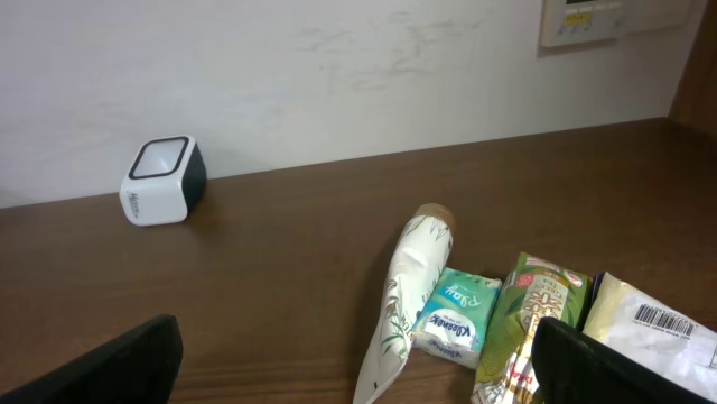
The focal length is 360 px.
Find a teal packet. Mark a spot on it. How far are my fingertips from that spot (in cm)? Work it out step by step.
Where the fingertips would meet: at (354, 334), depth ≈ 9.5 cm
Teal packet: at (452, 321), depth ≈ 26.7 cm
Ahead = object depth − fingertip depth = 26.7 − 9.5 = 17.2 cm
Right of the fingertips ≈ 7.1 cm
Down from the fingertips ≈ 5.4 cm
Total distance = √(ahead² + right² + down²) = √(17.2² + 7.1² + 5.4²) = 19.4 cm
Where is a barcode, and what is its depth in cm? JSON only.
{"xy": [651, 314], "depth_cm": 21.6}
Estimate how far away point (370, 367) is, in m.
0.237
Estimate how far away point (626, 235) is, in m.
0.375
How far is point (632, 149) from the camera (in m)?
0.535
